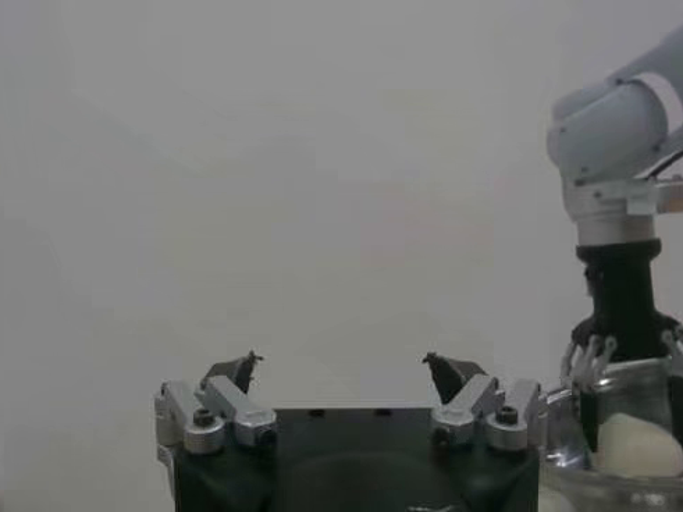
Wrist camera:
does the spot at pixel (84, 213) sit closer to the lens than the baozi at (637, 448) does
Format: JSON
Answer:
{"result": false}
Which is the far one, the spot at pixel (616, 458) or the spot at pixel (401, 270)? Format: JSON
Answer:
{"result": "spot at pixel (401, 270)"}
Work out how far the spot at pixel (575, 120) is from the camera's viewpoint. Measure in cm. Format: JSON
Answer:
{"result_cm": 39.9}
What's the distance to the spot at pixel (45, 374) from the camera position? Measure in cm. Format: JSON
Answer:
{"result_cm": 61.7}
Find the distance between the spot at pixel (358, 259) and the camera. Measure in cm. Format: JSON
Answer:
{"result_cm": 64.3}
i need the depth for the spot at pixel (441, 246)
Measure in cm. Format: JSON
Answer:
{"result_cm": 65.7}
Measure the spot at pixel (616, 458) to the baozi at (637, 448), straight line. Measure in cm. Format: JSON
Answer:
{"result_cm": 2.0}
